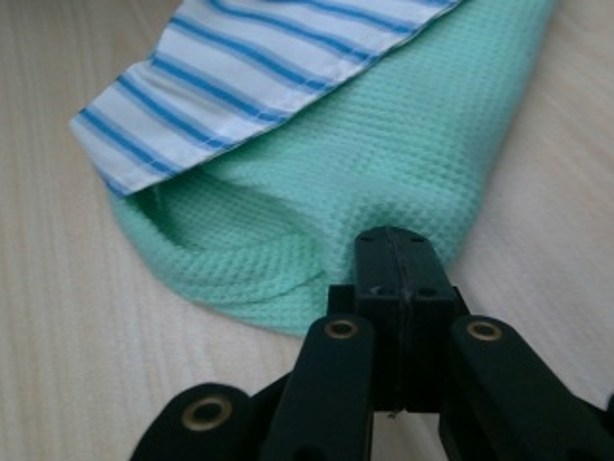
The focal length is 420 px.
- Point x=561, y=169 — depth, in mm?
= 120
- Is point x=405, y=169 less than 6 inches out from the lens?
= Yes
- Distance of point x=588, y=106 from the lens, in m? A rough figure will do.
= 0.13
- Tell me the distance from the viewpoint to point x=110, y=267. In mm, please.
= 140
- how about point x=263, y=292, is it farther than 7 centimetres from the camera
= Yes
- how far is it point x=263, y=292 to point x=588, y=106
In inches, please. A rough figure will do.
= 5
